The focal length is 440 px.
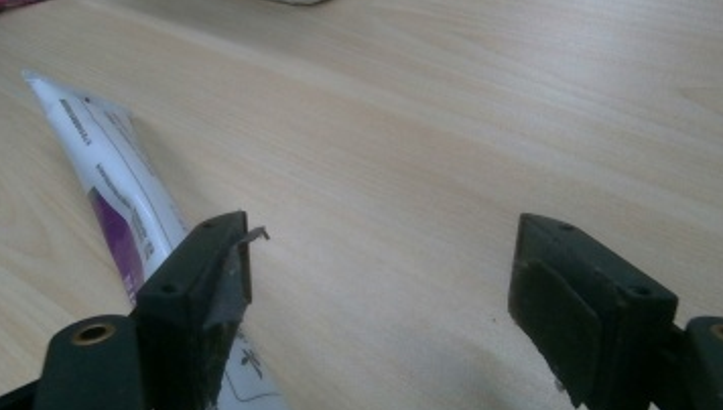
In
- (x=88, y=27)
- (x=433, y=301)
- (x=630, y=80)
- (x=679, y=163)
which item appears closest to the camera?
(x=433, y=301)

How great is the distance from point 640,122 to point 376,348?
138 millimetres

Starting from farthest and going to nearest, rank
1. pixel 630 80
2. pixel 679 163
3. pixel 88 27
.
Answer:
pixel 88 27
pixel 630 80
pixel 679 163

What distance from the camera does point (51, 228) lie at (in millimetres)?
178

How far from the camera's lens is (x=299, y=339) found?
0.14m

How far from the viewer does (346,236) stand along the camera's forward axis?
163 mm

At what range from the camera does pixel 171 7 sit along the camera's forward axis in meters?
0.27

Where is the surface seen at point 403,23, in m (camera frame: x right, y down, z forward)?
(0.022, -0.095, 0.234)

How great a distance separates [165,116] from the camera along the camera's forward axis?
211 millimetres

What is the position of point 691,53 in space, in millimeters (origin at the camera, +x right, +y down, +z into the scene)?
(144, -66, 200)

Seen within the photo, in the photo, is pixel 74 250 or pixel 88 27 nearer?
pixel 74 250

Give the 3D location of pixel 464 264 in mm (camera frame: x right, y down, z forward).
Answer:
(35, 21, 153)

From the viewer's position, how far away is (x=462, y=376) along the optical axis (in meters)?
0.13

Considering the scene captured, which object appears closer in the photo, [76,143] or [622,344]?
[622,344]

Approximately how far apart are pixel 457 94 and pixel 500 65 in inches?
1.07

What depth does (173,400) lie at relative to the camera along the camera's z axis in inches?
2.67

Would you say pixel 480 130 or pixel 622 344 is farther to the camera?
pixel 480 130

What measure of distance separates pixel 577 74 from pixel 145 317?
0.20 meters

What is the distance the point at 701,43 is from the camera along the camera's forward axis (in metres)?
0.20

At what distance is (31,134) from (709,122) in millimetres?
303

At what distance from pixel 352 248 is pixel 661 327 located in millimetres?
105

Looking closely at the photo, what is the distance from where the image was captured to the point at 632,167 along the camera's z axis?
16.9 cm

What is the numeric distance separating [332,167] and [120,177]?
3.10 inches
